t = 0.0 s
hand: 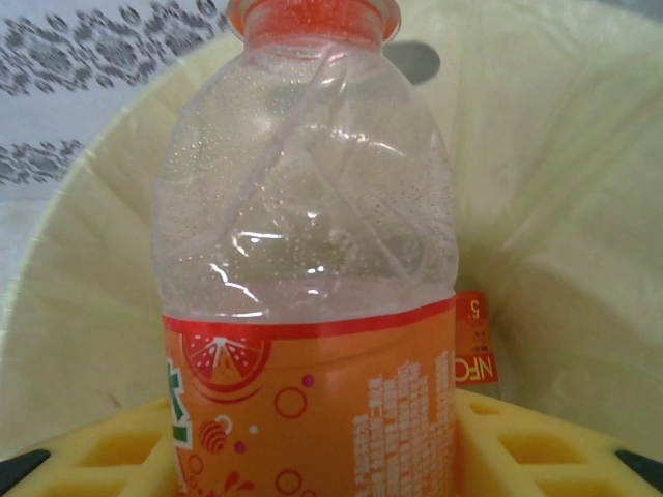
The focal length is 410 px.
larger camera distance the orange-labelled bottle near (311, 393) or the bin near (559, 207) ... The bin.
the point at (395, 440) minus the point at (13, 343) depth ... -2.8 in.
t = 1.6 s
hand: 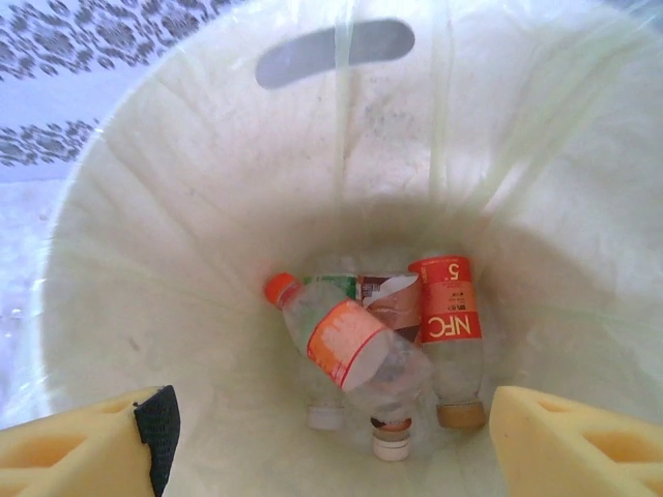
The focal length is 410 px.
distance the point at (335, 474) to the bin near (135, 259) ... 8.2 in.
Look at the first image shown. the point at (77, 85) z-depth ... 14.3 in.
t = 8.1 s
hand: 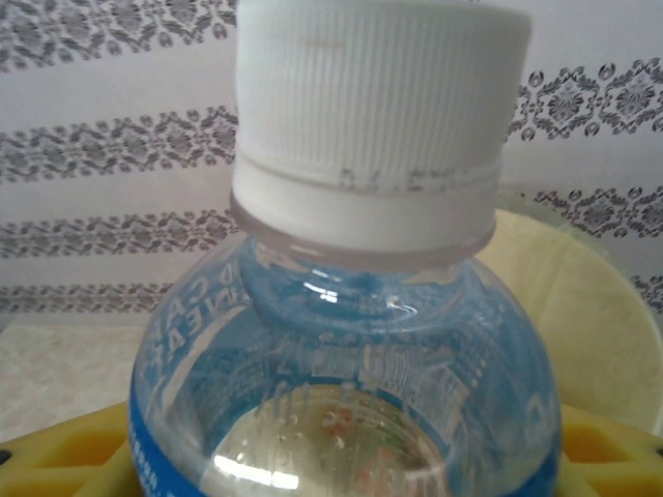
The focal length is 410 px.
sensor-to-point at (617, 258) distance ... 19.6 in.
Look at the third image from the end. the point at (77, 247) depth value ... 6.1 in.
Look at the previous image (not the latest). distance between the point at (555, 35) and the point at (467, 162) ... 4.2 in.
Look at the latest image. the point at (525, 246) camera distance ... 13.6 in.
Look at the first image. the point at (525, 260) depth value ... 11.1 in.
